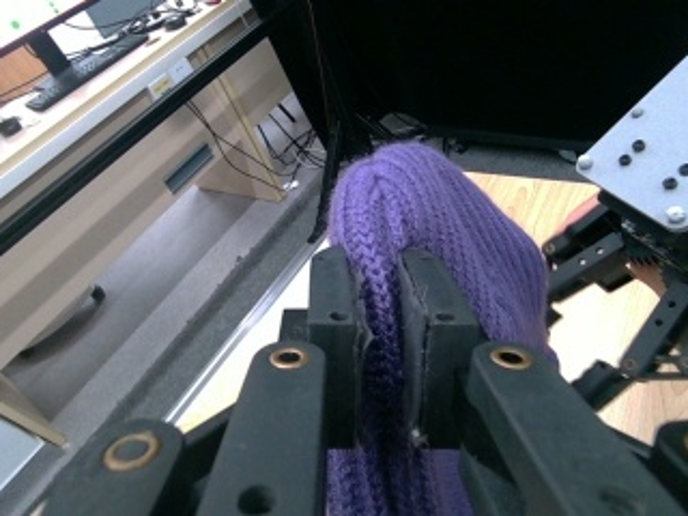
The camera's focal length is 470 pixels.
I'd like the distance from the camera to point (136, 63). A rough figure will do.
4 feet, roughly.
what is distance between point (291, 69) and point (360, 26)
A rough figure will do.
~1 foot
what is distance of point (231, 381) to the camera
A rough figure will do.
2 feet from the camera.
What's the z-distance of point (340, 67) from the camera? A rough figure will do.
Looks like 5 feet.
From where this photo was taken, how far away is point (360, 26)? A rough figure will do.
Maybe 5 feet.
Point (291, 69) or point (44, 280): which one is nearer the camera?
Point (44, 280) is nearer the lens.
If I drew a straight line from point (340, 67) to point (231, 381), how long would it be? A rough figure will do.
Somewhere around 4 feet.
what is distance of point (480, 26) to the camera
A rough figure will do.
Approximately 5 feet.
